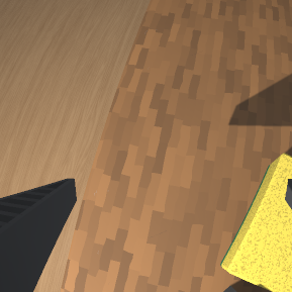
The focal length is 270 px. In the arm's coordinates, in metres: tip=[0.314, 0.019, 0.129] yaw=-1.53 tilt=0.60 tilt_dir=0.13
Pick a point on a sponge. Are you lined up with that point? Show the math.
Sponge: pixel (277, 233)
Going straight down, the gripper lands at: (182, 210)
Offset right in the image: about 0.066 m
Offset up in the image: about -0.025 m
Image right, in the arm's axes = (cos(yaw), sin(yaw)) = (cos(-1.53), sin(-1.53)) = (0.041, -0.999)
Image up, in the arm's axes = (-sin(yaw), cos(yaw)) = (0.999, 0.041)
Move = offset right * image right + offset up * image up = 0.066 * (0.041, -0.999) + (-0.025) * (0.999, 0.041) = (-0.022, -0.067) m
New position = tip + move = (0.314, 0.019) + (-0.022, -0.067) = (0.292, -0.048) m
Distance to move = sqrt((-0.022)^2 + (-0.067)^2) = 0.071 m
Lined up (within 0.02 m)? 0.071 >= 0.02, so no
